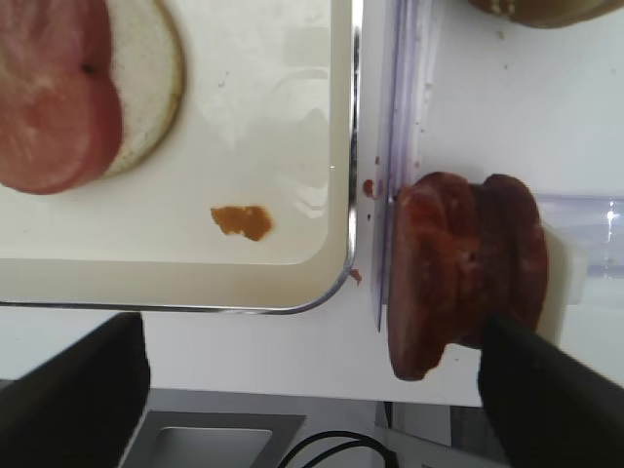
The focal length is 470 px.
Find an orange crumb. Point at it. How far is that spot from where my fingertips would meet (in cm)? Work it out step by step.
Where the fingertips would meet: at (313, 350), depth ≈ 11.9 cm
Orange crumb: at (241, 221), depth ≈ 20.4 cm
Forward = object depth - fingertip depth = 20.4 - 11.9 = 8.5 cm
Right of the fingertips ≈ -3.1 cm
Down from the fingertips ≈ -3.2 cm
Straight-line distance = √(forward² + right² + down²) = √(8.5² + (-3.1)² + (-3.2)²) = 9.6 cm
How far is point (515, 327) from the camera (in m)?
0.107
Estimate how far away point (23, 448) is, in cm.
7.2
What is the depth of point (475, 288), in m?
0.143
